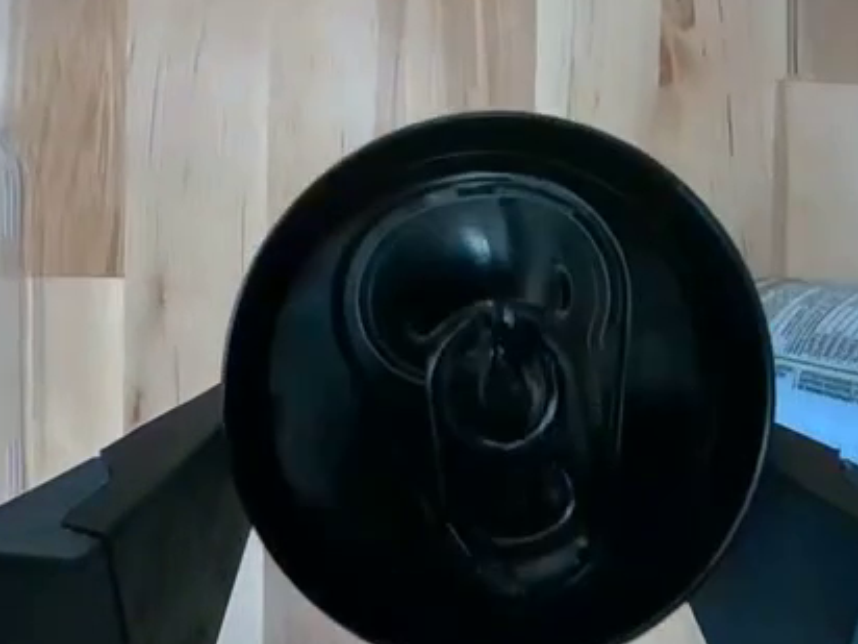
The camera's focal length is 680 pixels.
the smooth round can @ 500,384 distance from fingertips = 27 millimeters
